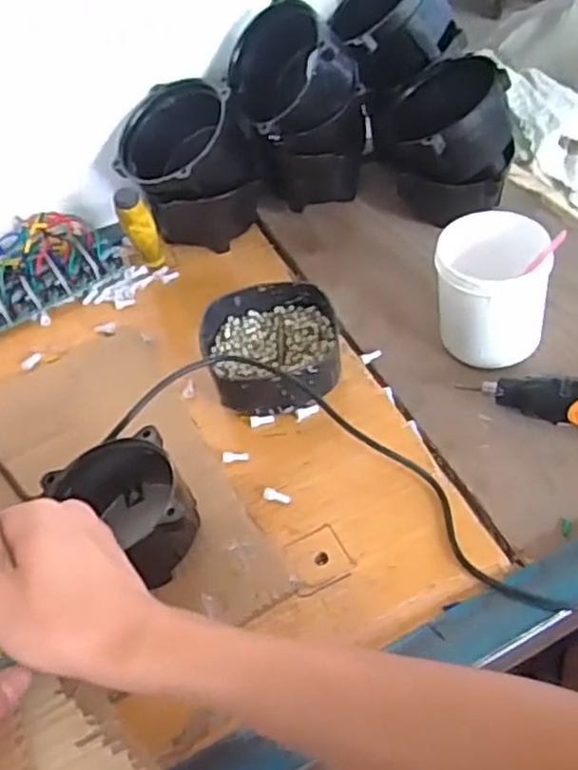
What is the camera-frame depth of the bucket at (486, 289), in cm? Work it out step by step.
Opposite edges: (493, 210), (493, 370)
Actual size across the line of sight ≈ 14.1 cm
Size in pixels = 370 - 210 = 160 px
Focal length ≈ 710 px
Depth = focal length × actual size / size in pixels = 710 × 14.1 / 160 = 62.6 cm
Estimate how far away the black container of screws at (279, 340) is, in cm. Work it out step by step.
Opposite edges: (199, 348), (340, 348)
Actual size across the line of sight ≈ 12.7 cm
Size in pixels = 340 - 199 = 141 px
Depth = focal length × actual size / size in pixels = 710 × 12.7 / 141 = 64.0 cm
